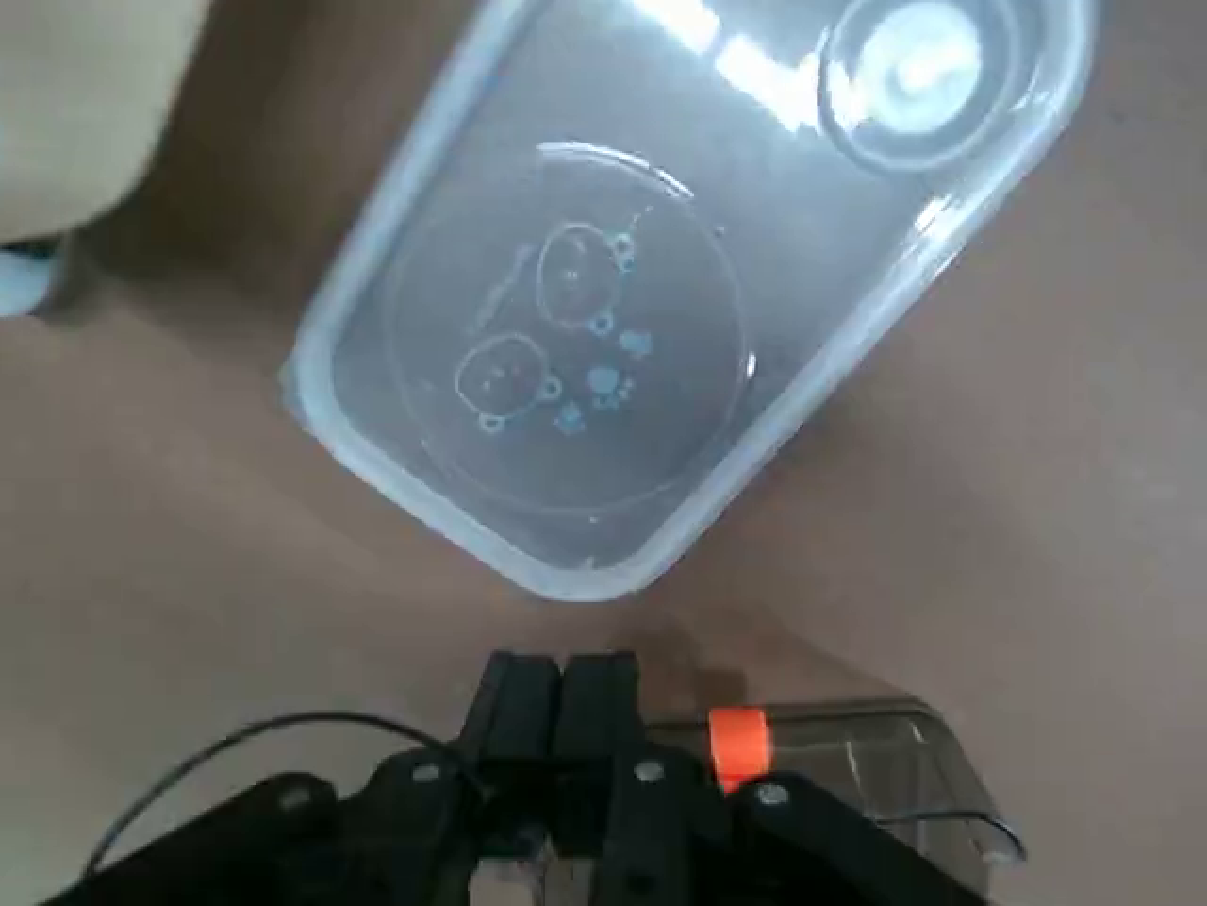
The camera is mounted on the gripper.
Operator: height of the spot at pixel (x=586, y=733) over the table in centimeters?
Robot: approx. 8.9 cm
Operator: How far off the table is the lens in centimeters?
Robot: approx. 18.1 cm
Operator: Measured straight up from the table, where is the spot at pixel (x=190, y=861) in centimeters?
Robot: approx. 12.3 cm
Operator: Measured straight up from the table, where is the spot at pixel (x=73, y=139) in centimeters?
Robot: approx. 7.2 cm
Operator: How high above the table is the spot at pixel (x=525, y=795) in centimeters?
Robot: approx. 9.6 cm
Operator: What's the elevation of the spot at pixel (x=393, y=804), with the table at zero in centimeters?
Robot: approx. 11.0 cm
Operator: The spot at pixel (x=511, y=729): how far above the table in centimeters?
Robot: approx. 8.9 cm
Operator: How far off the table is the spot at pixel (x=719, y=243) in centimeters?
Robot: approx. 0.0 cm
